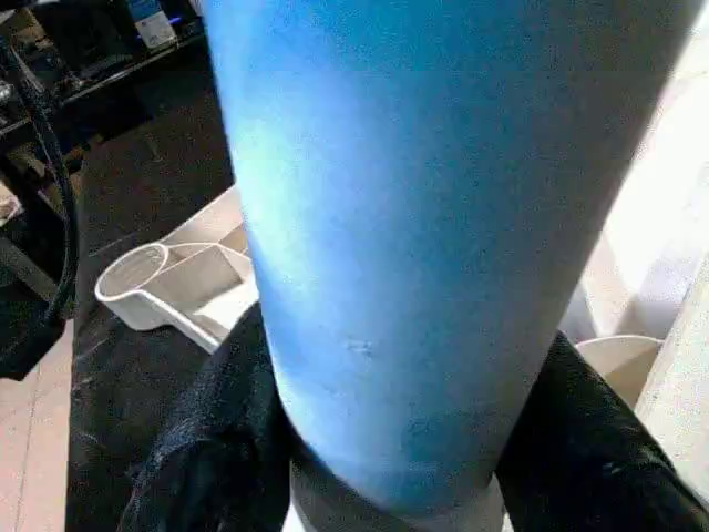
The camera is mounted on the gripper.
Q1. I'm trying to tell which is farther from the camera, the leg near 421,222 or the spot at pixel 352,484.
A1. The spot at pixel 352,484 is further.

